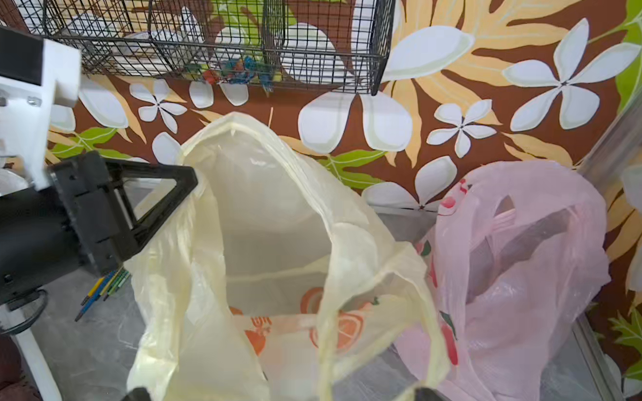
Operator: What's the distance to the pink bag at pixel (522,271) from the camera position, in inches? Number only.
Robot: 18.0
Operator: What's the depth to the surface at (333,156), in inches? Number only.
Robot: 23.7
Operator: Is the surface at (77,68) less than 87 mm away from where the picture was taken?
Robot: no
